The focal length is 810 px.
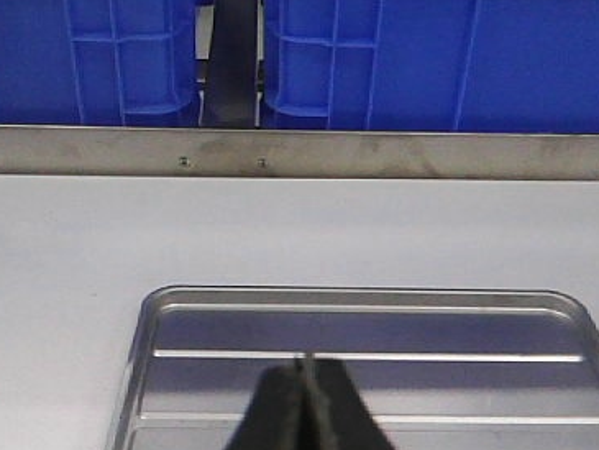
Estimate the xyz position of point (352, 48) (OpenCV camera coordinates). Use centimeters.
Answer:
(3.6, -12.0, 54.5)

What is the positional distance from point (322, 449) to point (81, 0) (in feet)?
1.580

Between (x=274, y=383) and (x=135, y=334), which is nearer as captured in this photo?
(x=274, y=383)

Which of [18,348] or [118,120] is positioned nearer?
[18,348]

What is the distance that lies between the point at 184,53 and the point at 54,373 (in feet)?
0.858

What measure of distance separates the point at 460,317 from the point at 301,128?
0.207m

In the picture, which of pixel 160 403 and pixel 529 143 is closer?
pixel 160 403

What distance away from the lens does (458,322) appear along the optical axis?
43.6 centimetres

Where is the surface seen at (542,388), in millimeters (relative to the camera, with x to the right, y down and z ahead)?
(116, 78, 393)

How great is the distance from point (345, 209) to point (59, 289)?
0.196 metres

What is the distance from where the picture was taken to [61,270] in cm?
47.2

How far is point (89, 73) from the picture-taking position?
549 millimetres

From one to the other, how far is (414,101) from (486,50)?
0.060m

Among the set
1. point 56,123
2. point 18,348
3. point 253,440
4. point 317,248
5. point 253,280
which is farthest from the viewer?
point 56,123

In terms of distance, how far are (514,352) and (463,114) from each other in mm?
218

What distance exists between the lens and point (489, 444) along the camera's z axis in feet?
1.182

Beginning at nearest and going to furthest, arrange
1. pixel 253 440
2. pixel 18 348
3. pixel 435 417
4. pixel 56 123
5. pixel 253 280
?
pixel 253 440
pixel 435 417
pixel 18 348
pixel 253 280
pixel 56 123

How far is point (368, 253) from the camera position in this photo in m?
0.498

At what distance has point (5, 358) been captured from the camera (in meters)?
0.402

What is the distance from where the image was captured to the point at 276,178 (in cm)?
59.0

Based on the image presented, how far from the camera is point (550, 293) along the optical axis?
0.452 meters

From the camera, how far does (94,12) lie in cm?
52.2

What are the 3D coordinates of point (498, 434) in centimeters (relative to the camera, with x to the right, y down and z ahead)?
(8.8, 9.3, 36.6)
